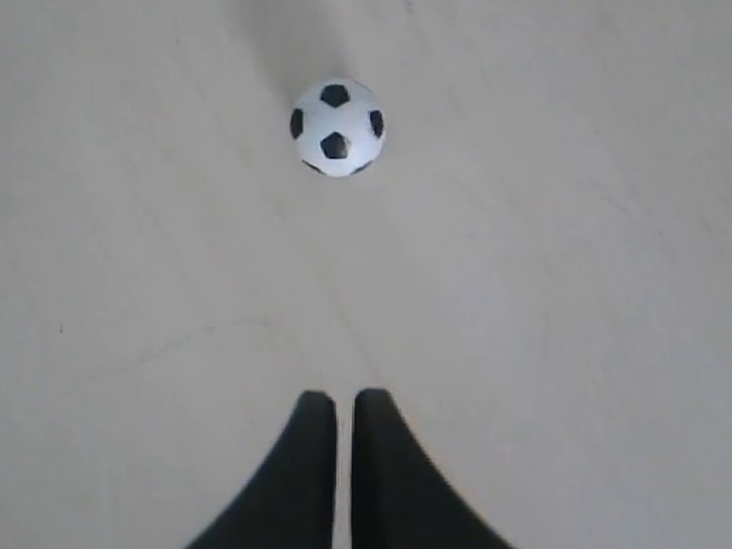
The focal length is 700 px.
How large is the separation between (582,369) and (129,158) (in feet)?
0.638

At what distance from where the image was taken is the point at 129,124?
0.908 ft

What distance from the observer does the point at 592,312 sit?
0.883ft

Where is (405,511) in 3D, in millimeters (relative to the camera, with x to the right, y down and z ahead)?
(4, 27, 81)

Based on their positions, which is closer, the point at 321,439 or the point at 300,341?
the point at 321,439

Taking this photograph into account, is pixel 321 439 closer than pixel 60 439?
Yes

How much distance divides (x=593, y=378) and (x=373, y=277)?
0.091 meters

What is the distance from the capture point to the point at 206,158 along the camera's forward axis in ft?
0.904

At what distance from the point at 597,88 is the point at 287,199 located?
0.128 metres

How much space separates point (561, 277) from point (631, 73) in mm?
83

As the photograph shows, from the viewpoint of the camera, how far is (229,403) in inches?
10.73

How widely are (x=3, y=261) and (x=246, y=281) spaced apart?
97 millimetres

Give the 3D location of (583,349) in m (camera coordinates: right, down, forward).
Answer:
(0.082, 0.028, 0.269)

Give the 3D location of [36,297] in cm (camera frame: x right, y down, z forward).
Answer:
(-13.1, 0.9, 27.6)

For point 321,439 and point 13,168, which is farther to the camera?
point 13,168

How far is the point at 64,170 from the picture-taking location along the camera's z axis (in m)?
0.277

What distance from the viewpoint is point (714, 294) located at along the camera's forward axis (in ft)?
0.879

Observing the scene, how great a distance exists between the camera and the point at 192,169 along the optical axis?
27.6 cm

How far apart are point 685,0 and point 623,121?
5.3 centimetres

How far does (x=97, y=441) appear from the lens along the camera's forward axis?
27.4 cm

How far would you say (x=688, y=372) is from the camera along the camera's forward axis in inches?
10.53
